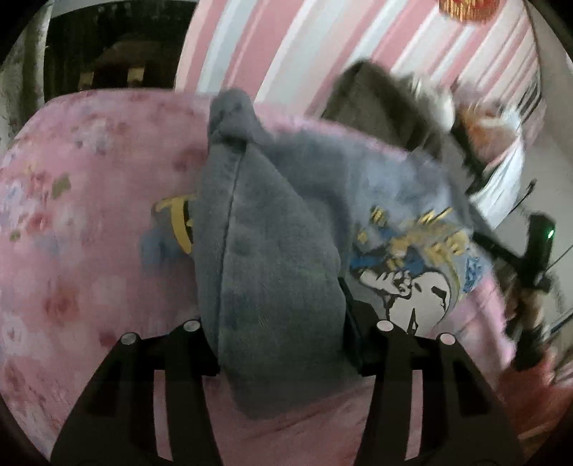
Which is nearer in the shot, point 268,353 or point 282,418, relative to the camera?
point 268,353

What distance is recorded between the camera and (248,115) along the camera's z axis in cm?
14.8

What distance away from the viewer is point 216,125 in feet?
0.483

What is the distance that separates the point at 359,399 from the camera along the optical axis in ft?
0.423

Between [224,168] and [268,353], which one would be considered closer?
[268,353]

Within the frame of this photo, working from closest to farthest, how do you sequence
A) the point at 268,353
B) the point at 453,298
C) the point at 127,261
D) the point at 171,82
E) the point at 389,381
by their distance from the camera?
the point at 389,381
the point at 268,353
the point at 127,261
the point at 453,298
the point at 171,82

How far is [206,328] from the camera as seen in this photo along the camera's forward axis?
0.252 ft

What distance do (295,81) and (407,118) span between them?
1.503ft

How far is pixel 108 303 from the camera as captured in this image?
0.336ft

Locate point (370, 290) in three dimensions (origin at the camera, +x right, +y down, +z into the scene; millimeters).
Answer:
(57, 40, 140)

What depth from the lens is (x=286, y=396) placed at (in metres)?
0.085

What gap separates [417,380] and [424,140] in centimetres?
68.3

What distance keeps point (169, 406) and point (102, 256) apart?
128 mm

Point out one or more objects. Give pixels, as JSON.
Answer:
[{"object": "pink floral bedspread", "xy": [82, 233]}, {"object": "grey sweatshirt", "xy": [358, 200]}]

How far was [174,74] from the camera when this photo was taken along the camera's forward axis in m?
0.346

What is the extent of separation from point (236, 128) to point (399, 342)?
152 millimetres

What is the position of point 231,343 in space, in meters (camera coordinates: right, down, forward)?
(-0.020, 0.042, 0.074)

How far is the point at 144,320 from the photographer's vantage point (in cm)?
11.0
